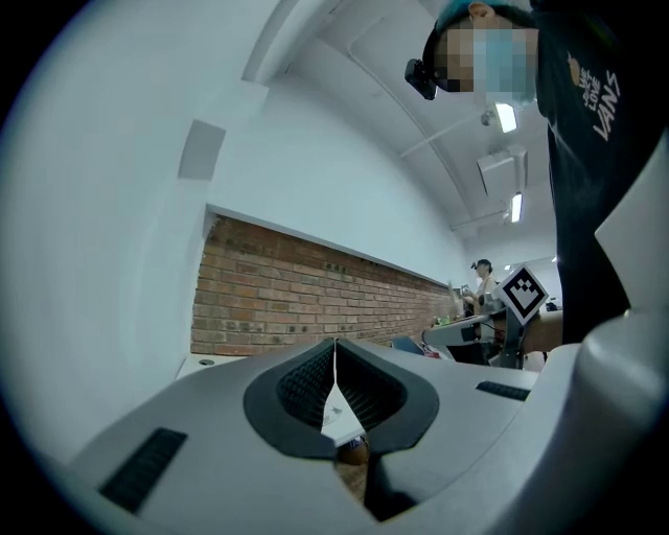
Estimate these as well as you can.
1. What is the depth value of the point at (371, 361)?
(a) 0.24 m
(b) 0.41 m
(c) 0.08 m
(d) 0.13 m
(c)
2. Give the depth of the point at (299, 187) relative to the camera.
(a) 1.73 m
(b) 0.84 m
(b)
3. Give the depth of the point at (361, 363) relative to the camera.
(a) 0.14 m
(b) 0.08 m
(b)
